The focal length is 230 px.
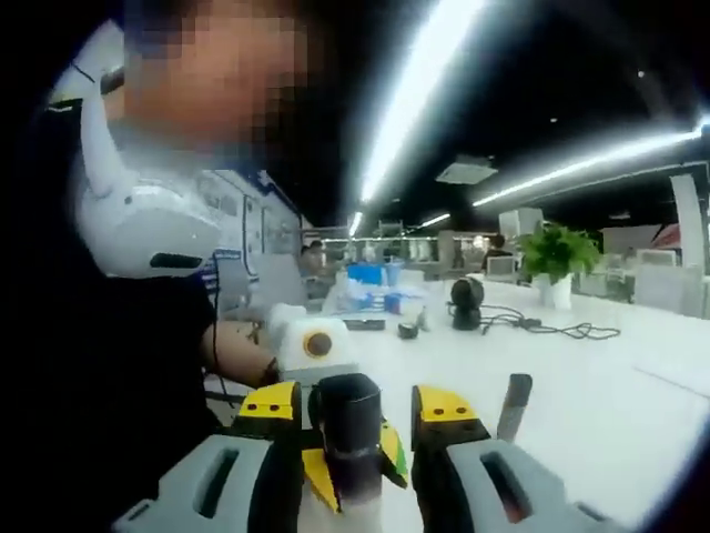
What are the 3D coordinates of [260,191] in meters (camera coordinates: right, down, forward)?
(-1.484, -1.139, 2.920)

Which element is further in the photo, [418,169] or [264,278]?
[418,169]

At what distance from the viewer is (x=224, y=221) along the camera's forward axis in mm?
2013

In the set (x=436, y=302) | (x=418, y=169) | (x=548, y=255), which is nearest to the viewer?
(x=548, y=255)

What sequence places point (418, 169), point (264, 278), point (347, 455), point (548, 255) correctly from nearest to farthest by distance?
point (347, 455) → point (548, 255) → point (264, 278) → point (418, 169)

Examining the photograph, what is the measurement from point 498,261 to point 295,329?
324.6 centimetres

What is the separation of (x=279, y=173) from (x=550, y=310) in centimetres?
411.3

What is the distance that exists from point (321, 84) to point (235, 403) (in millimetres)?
2443

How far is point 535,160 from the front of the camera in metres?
2.63

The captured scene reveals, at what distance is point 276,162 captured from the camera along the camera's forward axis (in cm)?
327.1

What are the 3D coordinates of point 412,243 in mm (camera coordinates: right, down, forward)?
(1029, -645, 5149)

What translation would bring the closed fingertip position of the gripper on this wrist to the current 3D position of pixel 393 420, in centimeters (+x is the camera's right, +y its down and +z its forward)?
(2.2, 12.7, 12.0)

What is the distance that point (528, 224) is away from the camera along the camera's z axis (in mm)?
3590

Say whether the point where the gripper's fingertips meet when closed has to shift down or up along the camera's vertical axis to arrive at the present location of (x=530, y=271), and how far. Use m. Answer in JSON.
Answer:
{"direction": "up", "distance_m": 0.060}

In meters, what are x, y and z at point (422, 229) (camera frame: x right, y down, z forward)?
(1.259, -0.973, 5.110)

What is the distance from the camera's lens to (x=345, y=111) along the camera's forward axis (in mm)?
2154

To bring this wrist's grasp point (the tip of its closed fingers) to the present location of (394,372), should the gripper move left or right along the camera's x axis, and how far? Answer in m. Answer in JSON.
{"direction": "right", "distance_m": 0.038}

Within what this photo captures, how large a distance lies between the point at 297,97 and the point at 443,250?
164.31 inches

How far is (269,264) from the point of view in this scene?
4.347 ft

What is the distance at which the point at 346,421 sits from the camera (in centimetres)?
8.0

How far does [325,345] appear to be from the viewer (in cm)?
21.4

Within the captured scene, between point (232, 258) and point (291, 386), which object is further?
point (232, 258)

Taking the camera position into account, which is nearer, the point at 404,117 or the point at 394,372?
the point at 394,372

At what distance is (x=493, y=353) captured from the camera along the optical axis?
15.70 inches

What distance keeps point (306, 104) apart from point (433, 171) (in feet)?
8.09

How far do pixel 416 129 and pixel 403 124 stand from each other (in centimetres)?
32.6

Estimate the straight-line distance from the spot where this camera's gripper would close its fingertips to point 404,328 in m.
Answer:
0.43
